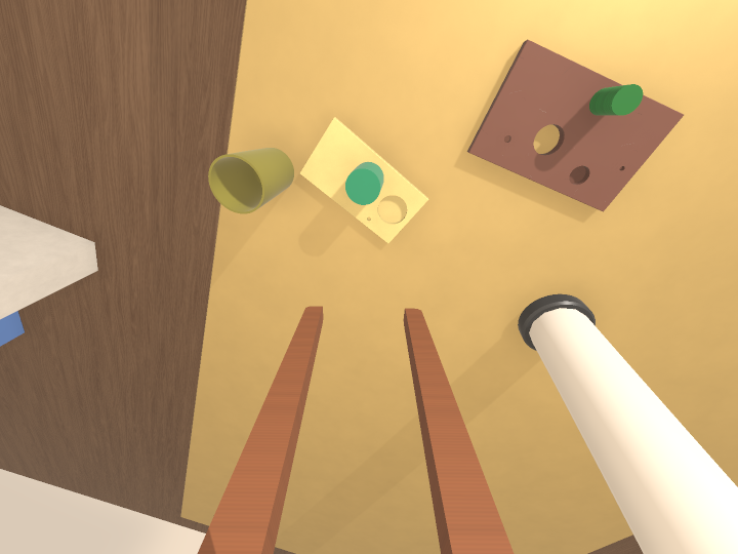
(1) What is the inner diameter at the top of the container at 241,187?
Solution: Roughly 51 millimetres.
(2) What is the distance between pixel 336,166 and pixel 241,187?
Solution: Roughly 108 millimetres.
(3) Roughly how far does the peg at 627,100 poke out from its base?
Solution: Roughly 35 millimetres.
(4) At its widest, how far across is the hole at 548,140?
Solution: Roughly 28 millimetres.
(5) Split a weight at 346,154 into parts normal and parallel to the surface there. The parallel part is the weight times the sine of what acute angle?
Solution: Roughly 0°.
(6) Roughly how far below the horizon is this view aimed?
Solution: Roughly 60°.
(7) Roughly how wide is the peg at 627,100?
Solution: Roughly 22 millimetres.
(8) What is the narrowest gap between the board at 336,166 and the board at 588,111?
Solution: Roughly 63 millimetres.
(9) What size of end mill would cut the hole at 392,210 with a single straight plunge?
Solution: Roughly 36 millimetres.
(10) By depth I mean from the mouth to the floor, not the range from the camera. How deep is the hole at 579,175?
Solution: Roughly 8 millimetres.
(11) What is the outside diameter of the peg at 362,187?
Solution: Roughly 36 millimetres.
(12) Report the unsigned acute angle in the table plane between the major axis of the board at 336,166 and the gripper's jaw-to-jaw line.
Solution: Roughly 36°.
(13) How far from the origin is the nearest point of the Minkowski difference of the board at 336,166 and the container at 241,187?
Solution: Roughly 9 millimetres.
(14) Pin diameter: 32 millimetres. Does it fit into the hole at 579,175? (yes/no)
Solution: No.
